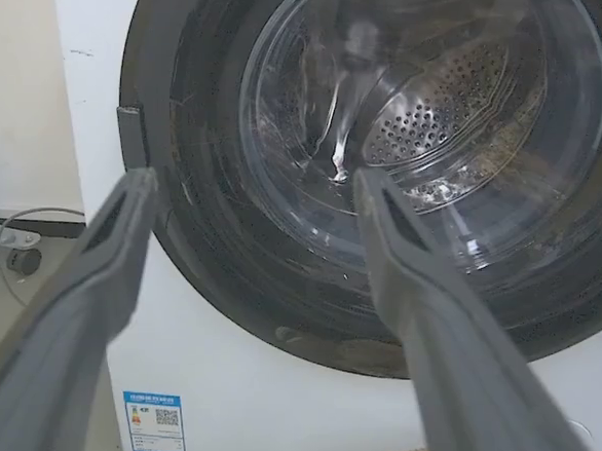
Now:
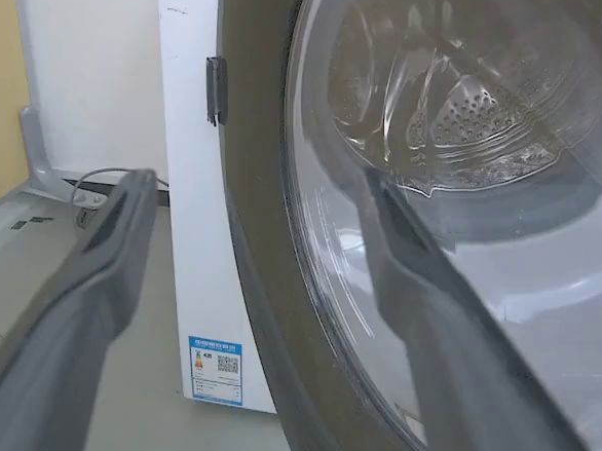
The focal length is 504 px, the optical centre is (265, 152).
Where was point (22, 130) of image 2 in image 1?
out of view
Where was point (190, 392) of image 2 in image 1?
[130, 448]
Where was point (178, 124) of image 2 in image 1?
[91, 171]
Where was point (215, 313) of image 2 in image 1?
[149, 366]
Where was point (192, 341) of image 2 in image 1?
[127, 396]
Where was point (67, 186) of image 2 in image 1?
out of view
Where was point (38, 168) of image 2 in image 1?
out of view
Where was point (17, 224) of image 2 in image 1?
out of view
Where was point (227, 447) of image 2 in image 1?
out of view
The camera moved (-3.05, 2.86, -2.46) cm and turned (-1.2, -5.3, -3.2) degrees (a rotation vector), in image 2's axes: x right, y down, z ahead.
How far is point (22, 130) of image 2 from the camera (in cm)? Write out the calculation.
Same point in image 1: out of view, so can't triangulate
Estimated depth ≈ 111.9 cm
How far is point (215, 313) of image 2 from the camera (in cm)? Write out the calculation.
Same point in image 1: (149, 366)
Lens distortion: small
Without the rotation = (149, 366) rotated by (1.2, 5.3, 3.2) degrees = (187, 345)
Shift in y = 345 − 313 = 32 px
Pixels from centre = 345 − 152 = 193 px
Depth = (focal length × move down − pixels from centre × move ahead) / shift = (504 × 2.86 − 193 × (-2.46)) / 32 = (1441.44 − (-474.78)) / 32 = 1916.22 / 32 = 59.9 cm
